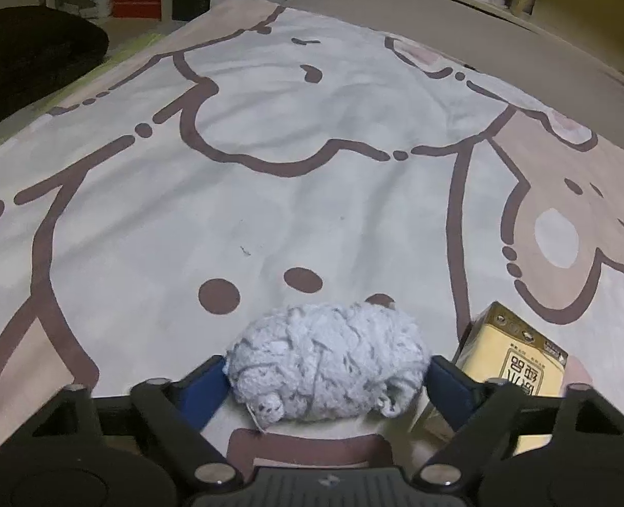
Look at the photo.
What is the true 3D distance from the bed blanket at column 278, row 187 to the spot at column 101, row 271?
116 mm
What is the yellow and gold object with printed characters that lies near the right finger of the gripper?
It is a small box with printed characters on its side.
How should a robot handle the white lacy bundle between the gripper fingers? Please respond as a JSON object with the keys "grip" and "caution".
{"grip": "Close the fingers gently on both sides of the bundle", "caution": "Avoid snagging the loose threads or the openwork material"}
Compared with the bed blanket at column 278, row 187, is the spot at column 380, row 28 farther from the camera?
yep
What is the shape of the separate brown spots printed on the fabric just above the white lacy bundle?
Round to oval
